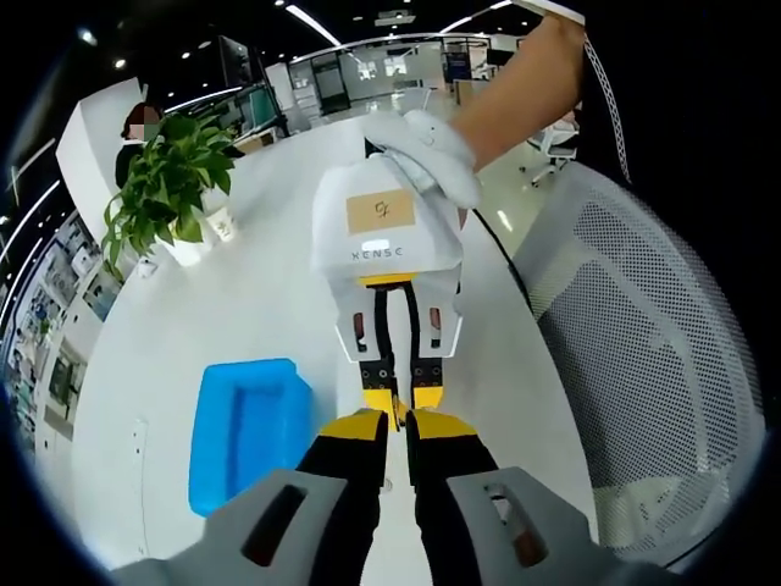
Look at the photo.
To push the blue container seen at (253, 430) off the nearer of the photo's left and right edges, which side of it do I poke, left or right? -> Right
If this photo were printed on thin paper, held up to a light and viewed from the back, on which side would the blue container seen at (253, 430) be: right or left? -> Right
